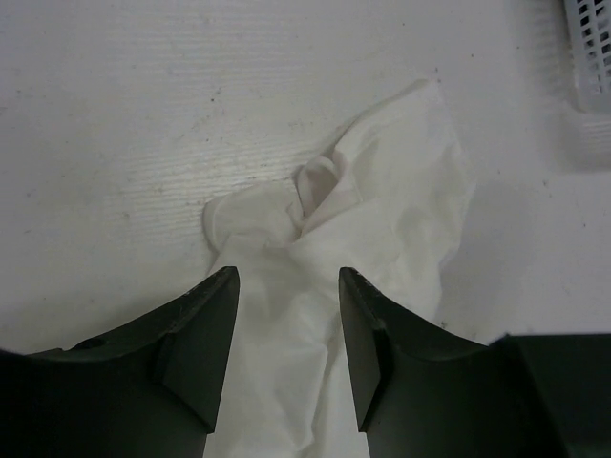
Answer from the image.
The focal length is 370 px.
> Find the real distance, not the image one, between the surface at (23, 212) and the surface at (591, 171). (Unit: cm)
Somewhere around 45.6cm.
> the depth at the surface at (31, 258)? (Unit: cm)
That's 16.6cm.
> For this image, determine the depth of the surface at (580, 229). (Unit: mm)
About 348mm.
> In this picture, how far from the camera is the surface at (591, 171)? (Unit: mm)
Estimated at 359mm.
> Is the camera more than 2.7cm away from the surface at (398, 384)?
yes
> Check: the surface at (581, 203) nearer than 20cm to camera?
no
